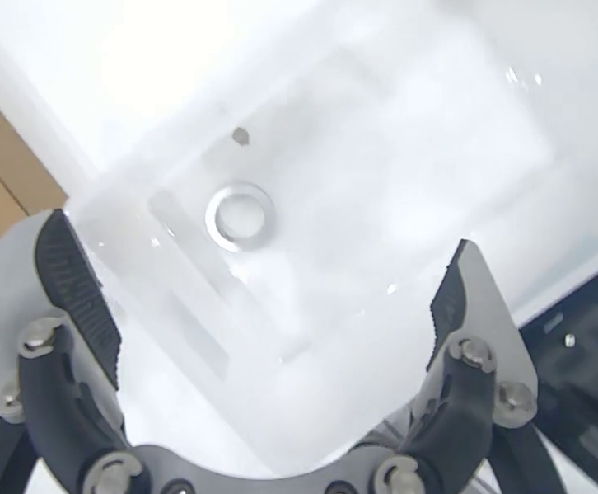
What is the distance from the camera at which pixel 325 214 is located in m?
0.293

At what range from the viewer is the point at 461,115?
0.286 m

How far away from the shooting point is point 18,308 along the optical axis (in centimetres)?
7.7

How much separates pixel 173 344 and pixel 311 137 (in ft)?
0.542

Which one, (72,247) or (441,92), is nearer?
(72,247)

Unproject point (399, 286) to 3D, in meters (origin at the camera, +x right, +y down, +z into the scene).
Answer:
(0.075, 0.030, 0.314)

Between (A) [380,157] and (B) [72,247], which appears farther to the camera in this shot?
(A) [380,157]

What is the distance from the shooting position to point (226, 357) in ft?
0.876

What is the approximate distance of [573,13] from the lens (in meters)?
0.229

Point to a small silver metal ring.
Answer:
[239, 214]

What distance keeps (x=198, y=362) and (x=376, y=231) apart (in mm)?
158

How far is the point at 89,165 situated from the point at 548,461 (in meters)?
0.284

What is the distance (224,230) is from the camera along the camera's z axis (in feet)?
0.935

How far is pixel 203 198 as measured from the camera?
10.92 inches

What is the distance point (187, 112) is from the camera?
0.262 metres

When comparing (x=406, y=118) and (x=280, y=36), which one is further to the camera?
(x=406, y=118)

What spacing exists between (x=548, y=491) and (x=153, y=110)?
0.272 m

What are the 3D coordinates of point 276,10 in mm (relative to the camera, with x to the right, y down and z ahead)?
(-14, -158, 254)

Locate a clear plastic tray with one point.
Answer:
(461, 35)
